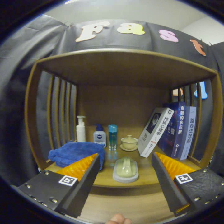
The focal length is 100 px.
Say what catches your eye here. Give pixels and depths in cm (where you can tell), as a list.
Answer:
- folded blue towel (74,153): 29.9 cm
- clear blue bottle (112,136)
- pale green lidded dish (126,170): 23.1 cm
- white pump bottle (80,129): 46.8 cm
- lidded teacup (129,143): 42.4 cm
- wooden countertop (145,177): 23.4 cm

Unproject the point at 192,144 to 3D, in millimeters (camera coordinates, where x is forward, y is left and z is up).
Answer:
(284, -306, -142)

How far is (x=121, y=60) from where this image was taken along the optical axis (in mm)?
250

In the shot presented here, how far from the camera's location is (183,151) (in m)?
0.292

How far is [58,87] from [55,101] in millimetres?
59

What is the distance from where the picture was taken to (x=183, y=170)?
7.0 cm

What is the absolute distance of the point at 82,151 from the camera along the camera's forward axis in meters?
0.323

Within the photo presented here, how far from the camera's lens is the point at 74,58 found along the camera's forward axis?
0.757 feet

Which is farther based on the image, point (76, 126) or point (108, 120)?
point (108, 120)

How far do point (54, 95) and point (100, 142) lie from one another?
319 mm

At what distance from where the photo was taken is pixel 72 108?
0.519 metres

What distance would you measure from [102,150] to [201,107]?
42.3 cm

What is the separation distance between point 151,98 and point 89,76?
1.146ft

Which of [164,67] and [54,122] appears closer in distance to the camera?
[164,67]

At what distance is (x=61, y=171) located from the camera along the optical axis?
83 millimetres

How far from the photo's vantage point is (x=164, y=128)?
0.353 m

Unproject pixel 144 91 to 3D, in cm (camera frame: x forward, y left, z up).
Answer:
(53.1, -17.8, 13.1)

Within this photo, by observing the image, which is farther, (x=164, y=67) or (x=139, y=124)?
(x=139, y=124)
